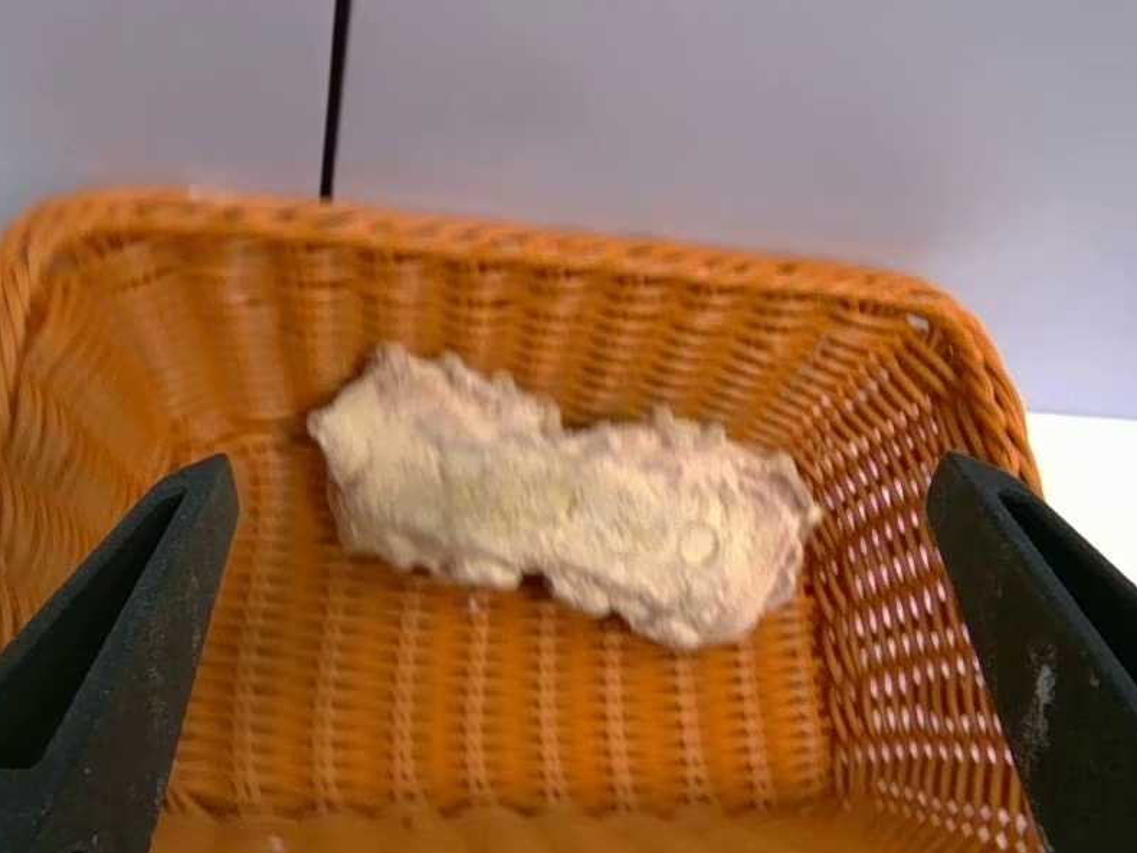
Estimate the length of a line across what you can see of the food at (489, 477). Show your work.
Actual size ≈ 15.5 cm
Edge pixels: (308, 426), (799, 565)
Size in pixels = √((799 - 308)² + (565 - 426)²) = 510 px
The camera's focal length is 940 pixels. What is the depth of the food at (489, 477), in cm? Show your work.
Depth = focal length × actual size / size in pixels = 940 × 15.5 / 510 = 28.6 cm
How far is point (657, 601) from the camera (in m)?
0.282
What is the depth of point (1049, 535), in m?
0.100
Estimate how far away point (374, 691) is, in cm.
29.1
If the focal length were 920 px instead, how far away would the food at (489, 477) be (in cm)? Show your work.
Depth = focal length × actual size / size in pixels = 920 × 15.5 / 510 = 28.0 cm
